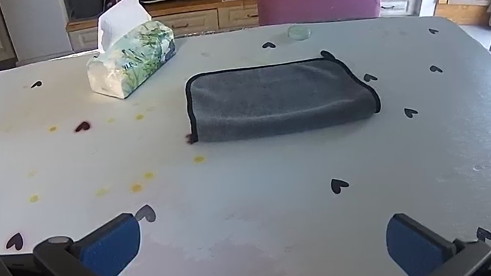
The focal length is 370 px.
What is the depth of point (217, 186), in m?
0.486
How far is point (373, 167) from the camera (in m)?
0.507
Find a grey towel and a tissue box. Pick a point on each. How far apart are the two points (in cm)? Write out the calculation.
Grey towel: pixel (315, 93), depth ≈ 61.7 cm
Tissue box: pixel (117, 70), depth ≈ 60.2 cm
Gap across the image ≈ 33.8 cm
Depth gap = 61.7 - 60.2 = 1.5 cm
Total distance = sqrt(gap across the image^2 + depth gap^2) = sqrt(33.8^2 + 1.5^2) = 33.8 cm
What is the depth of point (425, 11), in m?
2.500
